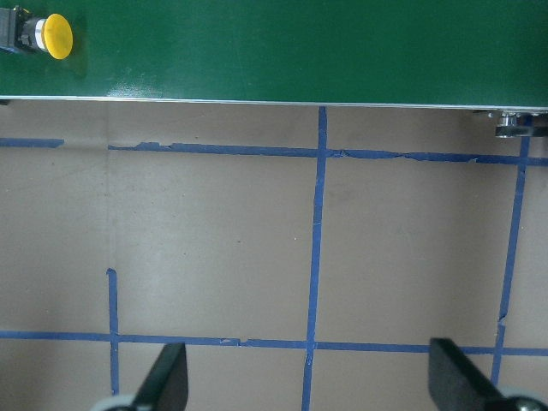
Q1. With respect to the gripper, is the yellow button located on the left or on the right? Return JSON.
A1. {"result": "left"}

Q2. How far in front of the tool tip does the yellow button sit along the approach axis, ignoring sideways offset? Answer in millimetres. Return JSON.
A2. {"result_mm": 230}

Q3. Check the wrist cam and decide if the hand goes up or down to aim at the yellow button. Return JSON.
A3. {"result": "up"}

